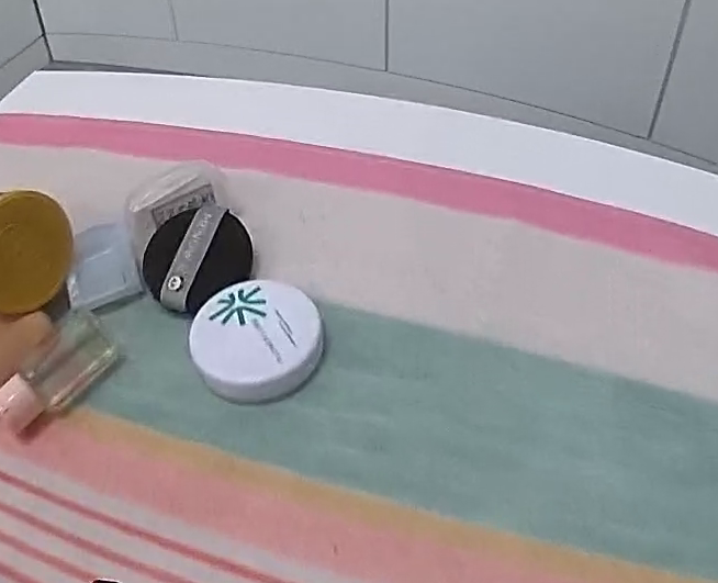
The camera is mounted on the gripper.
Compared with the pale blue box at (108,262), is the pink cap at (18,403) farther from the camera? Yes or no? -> No
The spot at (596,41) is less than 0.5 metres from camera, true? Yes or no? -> No
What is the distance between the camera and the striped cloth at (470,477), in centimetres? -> Somewhere near 24.7 centimetres.
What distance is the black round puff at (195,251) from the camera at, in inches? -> 12.2 inches from the camera.
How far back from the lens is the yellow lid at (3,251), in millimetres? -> It's roughly 276 millimetres from the lens.
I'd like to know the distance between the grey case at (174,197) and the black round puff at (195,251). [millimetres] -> Straight line: 34 millimetres.
